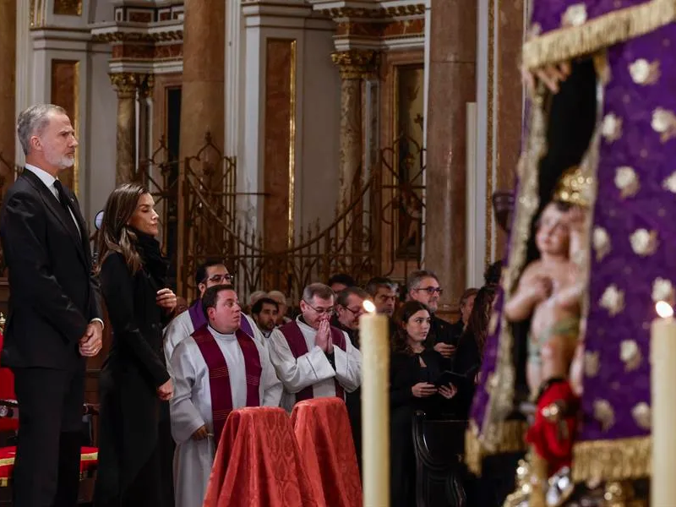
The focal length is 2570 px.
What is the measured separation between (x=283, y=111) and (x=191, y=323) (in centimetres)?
1375

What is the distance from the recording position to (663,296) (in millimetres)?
5031

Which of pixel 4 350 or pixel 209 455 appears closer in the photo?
pixel 4 350

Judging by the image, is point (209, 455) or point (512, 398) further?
point (209, 455)

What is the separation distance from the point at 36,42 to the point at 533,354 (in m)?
29.0

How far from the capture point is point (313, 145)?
28130mm

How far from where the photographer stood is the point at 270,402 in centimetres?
1353

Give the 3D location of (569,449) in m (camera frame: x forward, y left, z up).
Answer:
(5.16, -0.46, -0.39)

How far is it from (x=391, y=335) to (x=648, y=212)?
959 cm

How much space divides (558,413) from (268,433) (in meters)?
6.62

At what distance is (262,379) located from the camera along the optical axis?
43.1ft

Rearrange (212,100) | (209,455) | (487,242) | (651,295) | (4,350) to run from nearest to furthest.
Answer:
(651,295)
(4,350)
(209,455)
(487,242)
(212,100)

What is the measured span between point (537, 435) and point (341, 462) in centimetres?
773

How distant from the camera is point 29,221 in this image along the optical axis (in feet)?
31.8

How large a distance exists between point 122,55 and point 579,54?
28693 mm

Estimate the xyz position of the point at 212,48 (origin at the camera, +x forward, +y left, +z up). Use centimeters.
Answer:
(2584, 126, 206)

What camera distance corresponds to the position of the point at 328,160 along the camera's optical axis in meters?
28.4

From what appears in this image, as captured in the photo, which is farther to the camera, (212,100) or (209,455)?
(212,100)

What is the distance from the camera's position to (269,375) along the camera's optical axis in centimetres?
1327

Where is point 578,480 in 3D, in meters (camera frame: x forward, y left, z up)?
(5.07, -0.47, -0.45)

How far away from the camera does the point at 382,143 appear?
2869cm

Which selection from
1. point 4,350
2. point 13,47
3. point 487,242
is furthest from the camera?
point 13,47

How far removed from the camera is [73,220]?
10065 mm
